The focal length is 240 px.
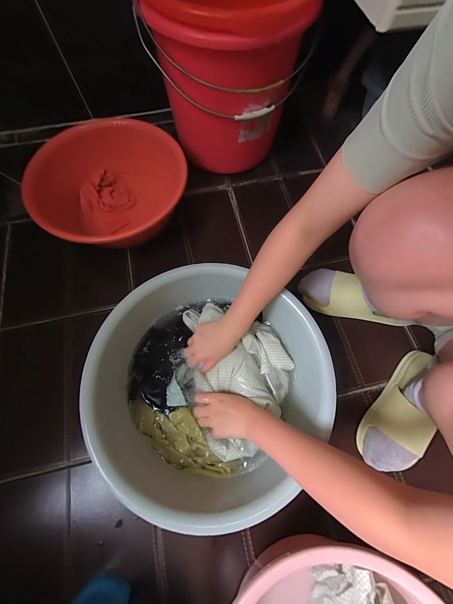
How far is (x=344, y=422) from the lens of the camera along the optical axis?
0.501 m

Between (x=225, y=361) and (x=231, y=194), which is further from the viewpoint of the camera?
(x=231, y=194)

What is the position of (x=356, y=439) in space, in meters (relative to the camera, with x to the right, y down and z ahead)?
(0.257, 0.273, 0.472)

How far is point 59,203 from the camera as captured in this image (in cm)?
54.9

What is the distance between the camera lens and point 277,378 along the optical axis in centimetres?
46.6

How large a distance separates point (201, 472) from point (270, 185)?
0.718m

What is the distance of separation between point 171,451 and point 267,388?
201 millimetres

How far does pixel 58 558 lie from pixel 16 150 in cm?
103.7

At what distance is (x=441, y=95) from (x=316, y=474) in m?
0.358

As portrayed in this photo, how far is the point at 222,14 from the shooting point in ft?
1.186

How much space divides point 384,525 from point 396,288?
21.0 cm

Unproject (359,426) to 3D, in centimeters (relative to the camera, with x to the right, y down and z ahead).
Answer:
(26.2, 24.6, 47.0)

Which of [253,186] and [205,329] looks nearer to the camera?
[205,329]

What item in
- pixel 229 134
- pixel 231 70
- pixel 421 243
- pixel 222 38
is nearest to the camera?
pixel 421 243

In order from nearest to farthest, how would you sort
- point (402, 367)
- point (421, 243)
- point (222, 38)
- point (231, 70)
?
1. point (421, 243)
2. point (222, 38)
3. point (231, 70)
4. point (402, 367)

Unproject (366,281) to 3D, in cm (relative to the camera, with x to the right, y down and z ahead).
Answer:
(15.0, -2.2, 25.5)

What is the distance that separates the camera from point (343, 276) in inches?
21.34

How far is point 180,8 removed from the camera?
375 millimetres

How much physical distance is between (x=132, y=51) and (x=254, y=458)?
104.8 cm

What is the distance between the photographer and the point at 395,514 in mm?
204

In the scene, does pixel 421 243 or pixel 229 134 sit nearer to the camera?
pixel 421 243

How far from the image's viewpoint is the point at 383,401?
0.473 m

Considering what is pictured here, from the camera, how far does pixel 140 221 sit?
62.7 centimetres
